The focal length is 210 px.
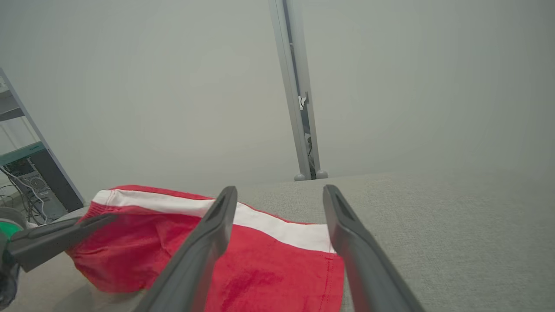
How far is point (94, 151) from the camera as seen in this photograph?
2.591 feet

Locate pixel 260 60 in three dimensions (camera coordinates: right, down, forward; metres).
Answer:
(-0.044, -0.271, 0.610)

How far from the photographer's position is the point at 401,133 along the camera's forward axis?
0.639 meters

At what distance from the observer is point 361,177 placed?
392 mm

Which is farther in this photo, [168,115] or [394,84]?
[168,115]

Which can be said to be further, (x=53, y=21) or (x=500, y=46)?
(x=53, y=21)

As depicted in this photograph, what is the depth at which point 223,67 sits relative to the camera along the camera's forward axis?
628mm

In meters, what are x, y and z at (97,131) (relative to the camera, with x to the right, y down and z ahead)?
(-0.637, -0.084, 0.754)

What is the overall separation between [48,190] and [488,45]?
6.936ft

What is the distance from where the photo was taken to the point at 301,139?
69.5cm

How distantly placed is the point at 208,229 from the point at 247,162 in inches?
26.35

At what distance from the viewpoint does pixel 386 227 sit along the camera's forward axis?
265 millimetres

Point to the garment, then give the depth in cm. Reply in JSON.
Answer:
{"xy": [269, 269], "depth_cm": 22.9}

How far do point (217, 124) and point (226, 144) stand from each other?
73mm

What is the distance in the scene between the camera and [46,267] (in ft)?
1.085

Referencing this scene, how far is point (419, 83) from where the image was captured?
0.572m

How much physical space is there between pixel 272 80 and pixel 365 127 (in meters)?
0.313

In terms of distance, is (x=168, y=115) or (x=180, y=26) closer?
(x=180, y=26)
